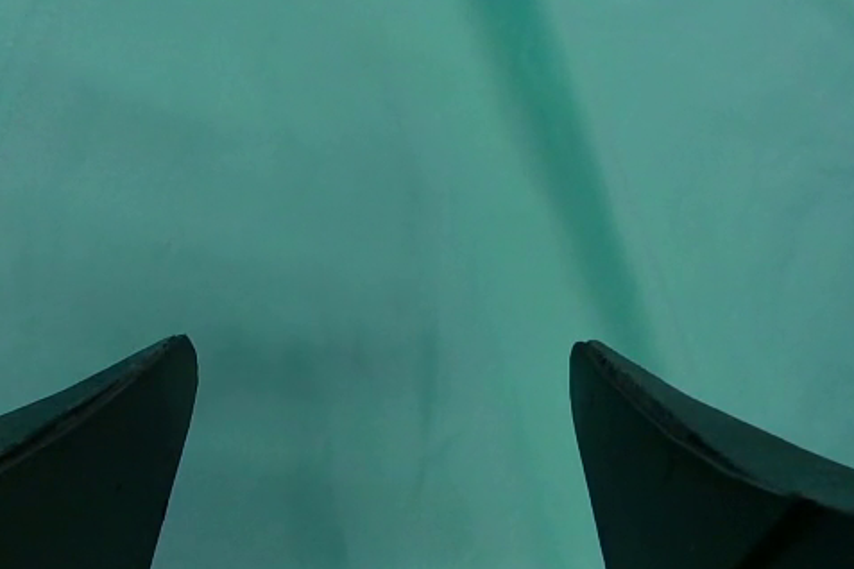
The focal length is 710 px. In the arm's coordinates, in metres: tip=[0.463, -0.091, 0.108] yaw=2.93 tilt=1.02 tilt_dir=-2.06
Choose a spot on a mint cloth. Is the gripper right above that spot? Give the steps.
Mint cloth: at (394, 115)
Going straight down, the gripper lands at: (286, 341)
Error right in the picture ~ 0.036 m
Error up in the picture ~ 0.079 m
Picture right, in the arm's axes = (cos(yaw), sin(yaw)) = (cos(2.93), sin(2.93)) = (-0.978, 0.210)
Picture up, in the arm's axes = (-sin(yaw), cos(yaw)) = (-0.210, -0.978)
Move = error right * picture right + error up * picture up = 0.036 * (-0.978, 0.210) + 0.079 * (-0.210, -0.978) = (-0.052, -0.070) m
Target = tip + move = (0.463, -0.091) + (-0.052, -0.070) = (0.411, -0.161) m
Distance to move = sqrt((-0.052)**2 + (-0.070)**2) = 0.087 m
Lined up (within 0.02 m)? 0.087 >= 0.02, so no
